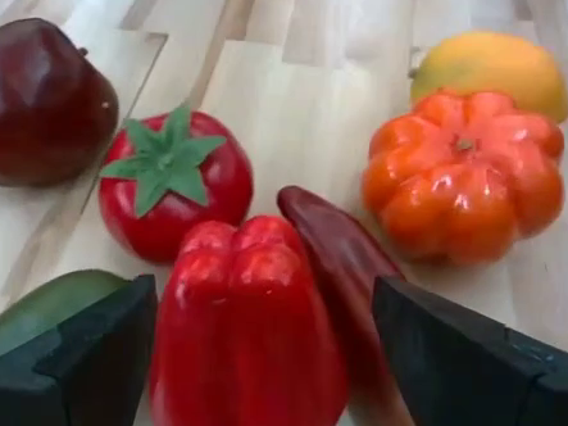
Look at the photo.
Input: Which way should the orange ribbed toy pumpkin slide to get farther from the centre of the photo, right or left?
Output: right
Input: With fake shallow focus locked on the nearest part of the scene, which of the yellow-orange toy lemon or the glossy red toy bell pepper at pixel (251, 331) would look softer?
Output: the yellow-orange toy lemon
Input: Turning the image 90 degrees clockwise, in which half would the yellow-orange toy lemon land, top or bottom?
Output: bottom
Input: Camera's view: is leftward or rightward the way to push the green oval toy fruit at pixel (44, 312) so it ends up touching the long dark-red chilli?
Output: rightward
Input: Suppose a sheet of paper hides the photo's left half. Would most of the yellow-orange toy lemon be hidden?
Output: no
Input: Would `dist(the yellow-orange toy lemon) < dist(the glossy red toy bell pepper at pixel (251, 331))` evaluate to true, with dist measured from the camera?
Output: no
